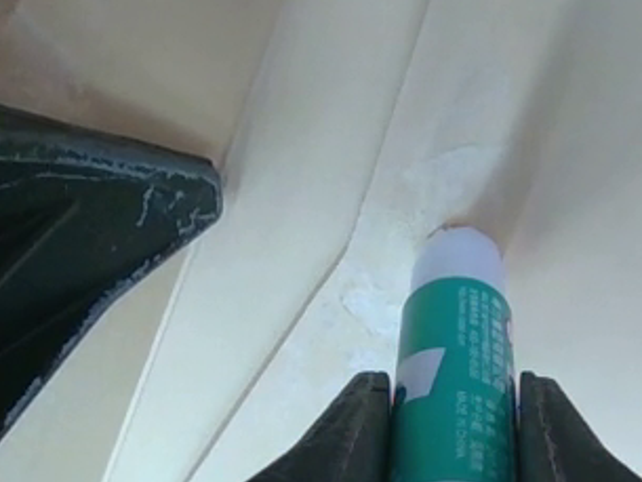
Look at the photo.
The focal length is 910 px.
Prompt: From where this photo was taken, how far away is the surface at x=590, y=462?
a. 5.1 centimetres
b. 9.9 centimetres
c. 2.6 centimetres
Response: b

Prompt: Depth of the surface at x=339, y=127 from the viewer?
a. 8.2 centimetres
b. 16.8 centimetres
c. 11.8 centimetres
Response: b

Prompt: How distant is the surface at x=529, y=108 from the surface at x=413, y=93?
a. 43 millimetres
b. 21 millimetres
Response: b

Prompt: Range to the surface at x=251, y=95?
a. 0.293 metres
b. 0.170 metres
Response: b

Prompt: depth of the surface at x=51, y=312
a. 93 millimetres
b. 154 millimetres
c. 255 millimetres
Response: b

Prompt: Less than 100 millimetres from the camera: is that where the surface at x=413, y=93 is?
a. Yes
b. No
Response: b

